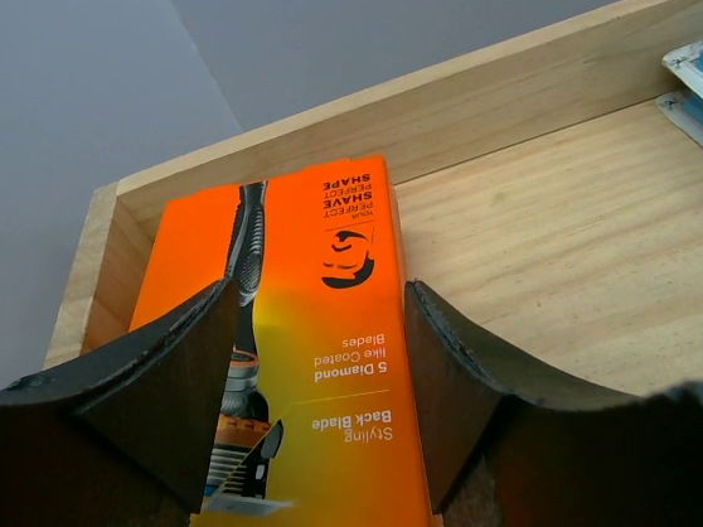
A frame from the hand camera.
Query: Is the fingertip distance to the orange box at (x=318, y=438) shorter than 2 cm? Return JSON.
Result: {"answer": false}
